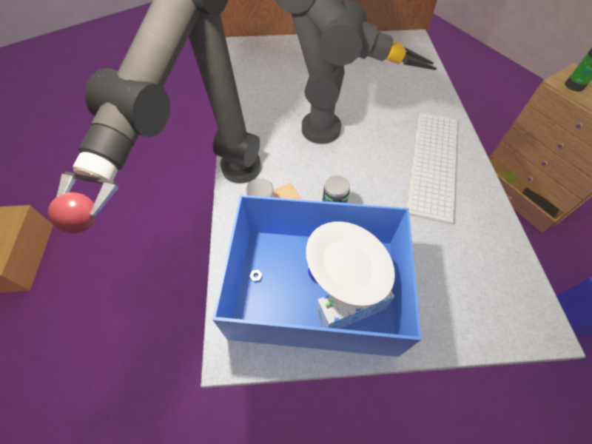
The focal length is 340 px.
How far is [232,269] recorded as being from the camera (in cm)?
78.0

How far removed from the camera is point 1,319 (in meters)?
1.73

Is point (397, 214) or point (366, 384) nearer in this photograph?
point (397, 214)

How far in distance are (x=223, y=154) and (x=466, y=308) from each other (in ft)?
2.50

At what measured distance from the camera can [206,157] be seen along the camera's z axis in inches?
90.74

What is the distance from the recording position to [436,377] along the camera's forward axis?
1587mm

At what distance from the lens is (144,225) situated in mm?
2021

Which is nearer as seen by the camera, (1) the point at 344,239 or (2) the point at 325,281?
(2) the point at 325,281

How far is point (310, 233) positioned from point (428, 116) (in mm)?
630

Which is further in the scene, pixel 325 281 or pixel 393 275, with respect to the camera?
pixel 393 275

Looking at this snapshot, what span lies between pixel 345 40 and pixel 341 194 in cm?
36.9

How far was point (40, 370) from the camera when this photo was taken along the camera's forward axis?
5.255 ft

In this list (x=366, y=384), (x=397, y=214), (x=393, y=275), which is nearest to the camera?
(x=393, y=275)

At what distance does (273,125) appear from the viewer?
1.19 metres

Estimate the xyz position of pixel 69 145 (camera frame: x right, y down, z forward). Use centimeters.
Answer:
(-156.5, -53.0, 236.2)

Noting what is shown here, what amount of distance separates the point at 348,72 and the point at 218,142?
675 mm

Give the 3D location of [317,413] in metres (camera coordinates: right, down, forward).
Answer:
(0.093, 0.846, 1.510)

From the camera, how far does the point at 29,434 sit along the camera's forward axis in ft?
4.82

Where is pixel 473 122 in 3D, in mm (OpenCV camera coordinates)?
(1296, -725, 2484)

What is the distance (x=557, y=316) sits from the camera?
2.738 ft

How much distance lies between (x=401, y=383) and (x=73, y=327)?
5.310 ft

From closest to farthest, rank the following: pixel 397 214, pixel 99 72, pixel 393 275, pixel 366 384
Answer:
pixel 99 72
pixel 393 275
pixel 397 214
pixel 366 384

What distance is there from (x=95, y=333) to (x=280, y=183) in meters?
1.33
